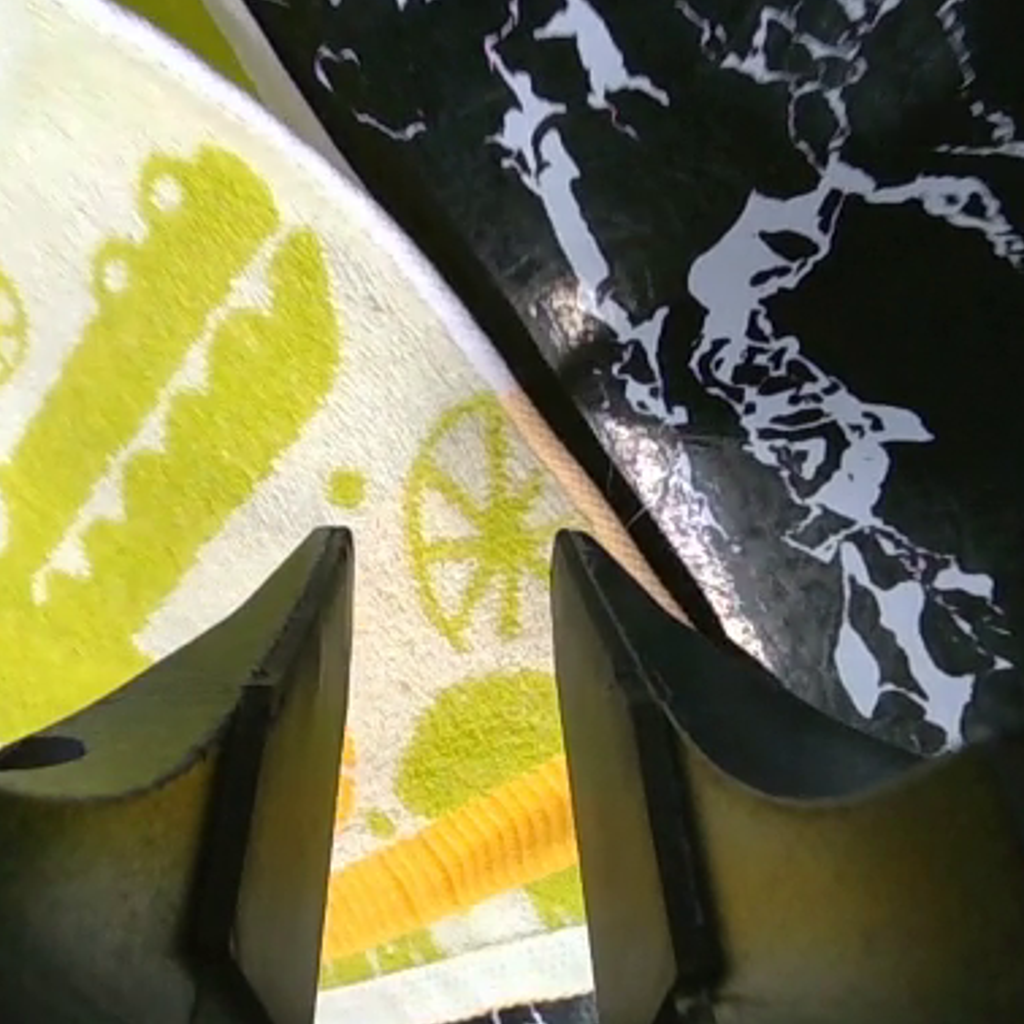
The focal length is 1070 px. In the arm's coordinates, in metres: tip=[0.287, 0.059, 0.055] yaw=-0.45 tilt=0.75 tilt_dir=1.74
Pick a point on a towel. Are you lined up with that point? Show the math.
Towel: pixel (23, 339)
Spot straight below the gripper: (544, 486)
Offset right in the image: about -0.118 m
Offset up in the image: about 0.015 m
Image right, in the arm's axes = (cos(yaw), sin(yaw)) = (cos(-0.45), sin(-0.45)) = (0.900, -0.435)
Image up, in the arm's axes = (-sin(yaw), cos(yaw)) = (0.435, 0.900)
Move = offset right * image right + offset up * image up = -0.118 * (0.900, -0.435) + 0.015 * (0.435, 0.900) = (-0.100, 0.065) m
New position = tip + move = (0.287, 0.059) + (-0.100, 0.065) = (0.187, 0.124) m
Length of the move = sqrt((-0.100)^2 + 0.065^2) = 0.119 m
Lined up (within 0.02 m)? 0.119 >= 0.02, so no
